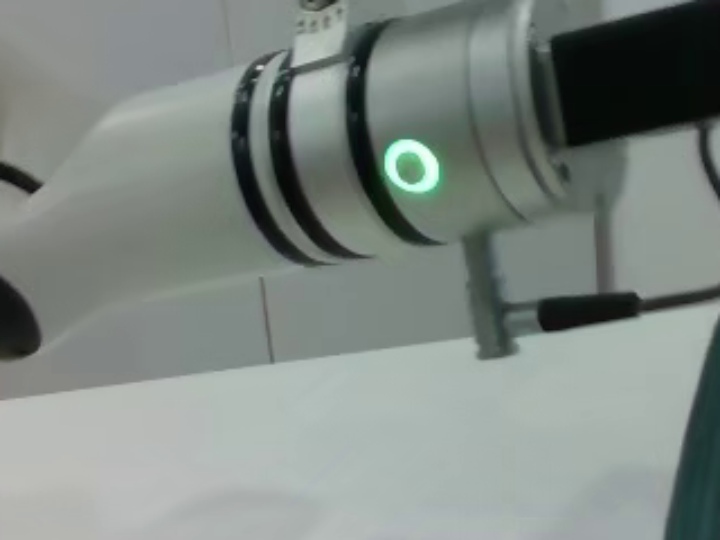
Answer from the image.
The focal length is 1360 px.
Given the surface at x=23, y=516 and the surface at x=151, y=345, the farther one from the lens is the surface at x=151, y=345.
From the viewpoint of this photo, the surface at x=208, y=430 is 63.7 cm away.
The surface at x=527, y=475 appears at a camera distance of 57.5 cm.
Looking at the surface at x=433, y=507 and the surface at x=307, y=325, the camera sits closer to the surface at x=433, y=507.
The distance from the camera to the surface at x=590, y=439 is 60.7 cm.
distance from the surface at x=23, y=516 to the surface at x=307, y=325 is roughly 72.1 cm
